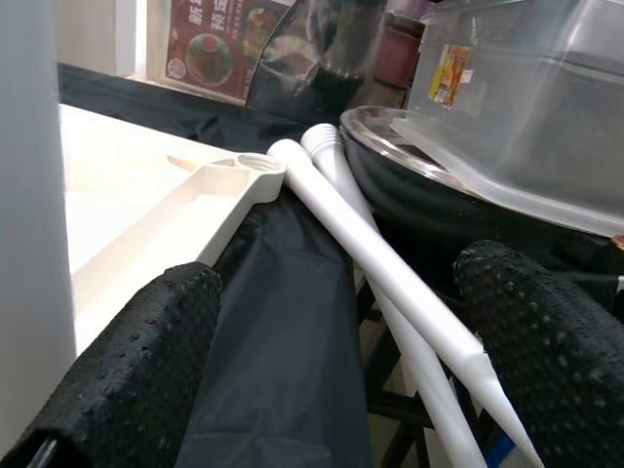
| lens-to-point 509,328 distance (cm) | 8.1 |
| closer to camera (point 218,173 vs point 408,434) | point 218,173 |
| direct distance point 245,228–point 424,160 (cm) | 18.0 |
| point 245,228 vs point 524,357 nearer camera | point 524,357 |
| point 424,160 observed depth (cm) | 37.1 |
